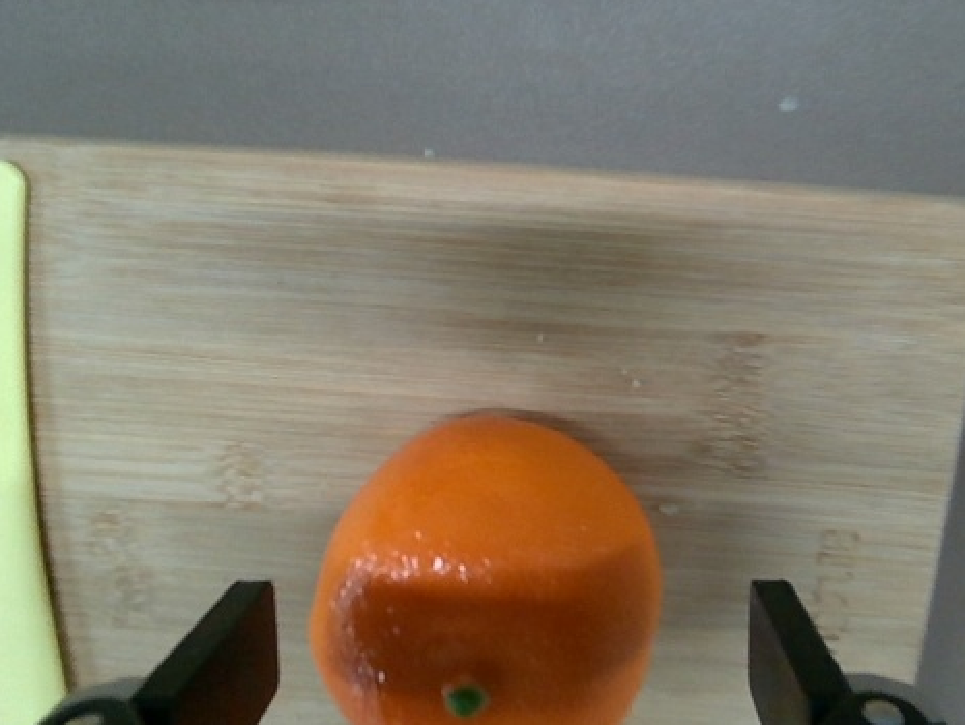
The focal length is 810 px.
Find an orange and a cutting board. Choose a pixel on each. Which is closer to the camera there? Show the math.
Orange: pixel (487, 607), depth ≈ 15.0 cm
Cutting board: pixel (253, 322), depth ≈ 19.4 cm
Compare the depths: 15.0 < 19.4
Answer: orange
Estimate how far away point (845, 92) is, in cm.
19.2
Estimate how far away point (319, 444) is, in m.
0.201
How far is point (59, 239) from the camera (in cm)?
19.0
